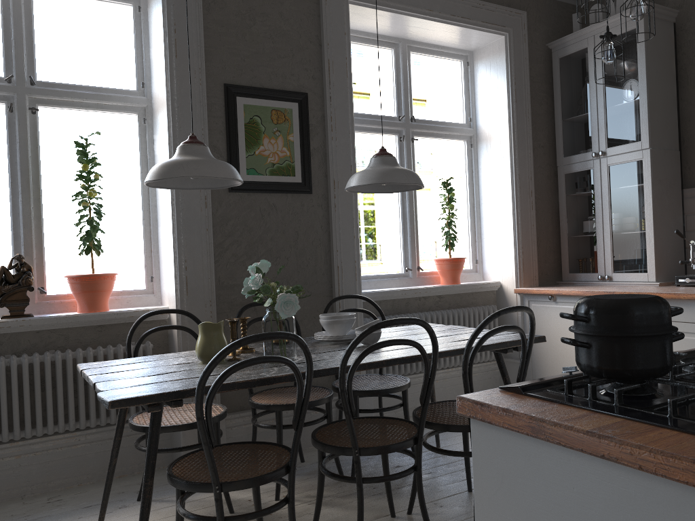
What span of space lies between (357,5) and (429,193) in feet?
17.4

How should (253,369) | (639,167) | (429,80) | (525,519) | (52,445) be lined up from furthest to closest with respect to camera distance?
(429,80)
(639,167)
(52,445)
(253,369)
(525,519)

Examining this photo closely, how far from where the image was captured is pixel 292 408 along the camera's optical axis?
2.88 m

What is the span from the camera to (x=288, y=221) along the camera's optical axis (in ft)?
11.8

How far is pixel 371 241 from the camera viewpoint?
853 cm

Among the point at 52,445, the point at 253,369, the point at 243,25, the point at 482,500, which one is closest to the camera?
the point at 482,500

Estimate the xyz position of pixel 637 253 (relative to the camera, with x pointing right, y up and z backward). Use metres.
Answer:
(1.83, 0.05, -4.17)

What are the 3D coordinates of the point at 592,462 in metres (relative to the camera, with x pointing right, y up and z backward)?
(0.33, -0.30, -0.90)

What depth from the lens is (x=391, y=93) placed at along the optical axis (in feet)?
28.7

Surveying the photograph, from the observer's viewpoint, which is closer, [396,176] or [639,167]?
[396,176]

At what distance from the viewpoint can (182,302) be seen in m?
3.25

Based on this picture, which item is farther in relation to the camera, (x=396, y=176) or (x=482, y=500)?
(x=396, y=176)

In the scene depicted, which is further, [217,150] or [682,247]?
[682,247]

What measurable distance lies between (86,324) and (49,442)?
618mm

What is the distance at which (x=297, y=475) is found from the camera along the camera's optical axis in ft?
10.4

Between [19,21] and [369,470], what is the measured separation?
3.04 metres

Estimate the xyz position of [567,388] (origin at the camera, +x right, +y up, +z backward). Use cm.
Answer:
(36, -23, -110)

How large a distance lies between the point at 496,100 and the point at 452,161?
468 cm

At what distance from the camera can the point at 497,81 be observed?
15.2 ft

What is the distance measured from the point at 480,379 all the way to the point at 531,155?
5.80 feet

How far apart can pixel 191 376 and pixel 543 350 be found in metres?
2.87

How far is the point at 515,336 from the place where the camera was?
2.83 m

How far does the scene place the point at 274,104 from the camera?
11.7ft
